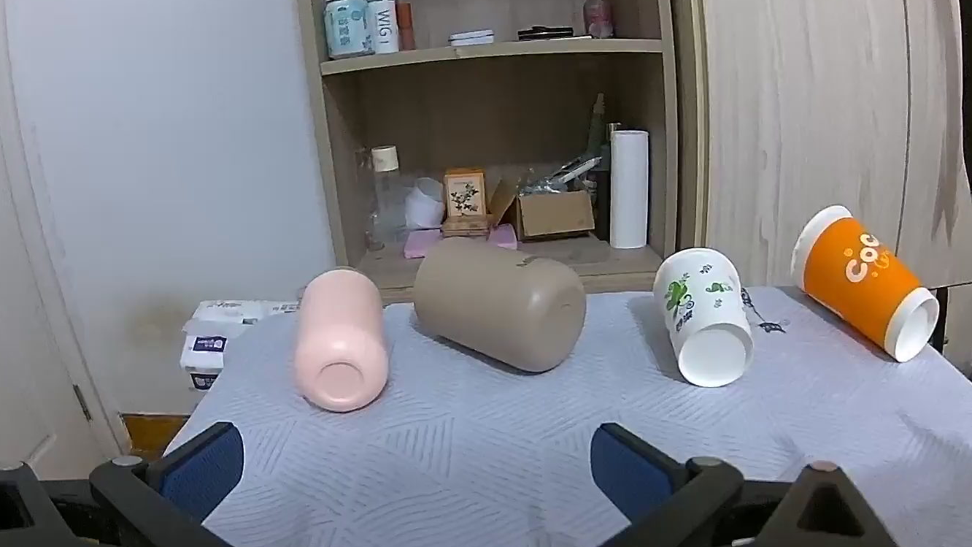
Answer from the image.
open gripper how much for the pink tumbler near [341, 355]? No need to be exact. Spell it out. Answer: five centimetres
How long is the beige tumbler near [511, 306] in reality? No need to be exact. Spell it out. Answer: twelve centimetres
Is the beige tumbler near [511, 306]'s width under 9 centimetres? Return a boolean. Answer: true
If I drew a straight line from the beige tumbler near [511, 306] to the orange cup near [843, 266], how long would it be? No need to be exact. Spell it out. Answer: twenty-nine centimetres
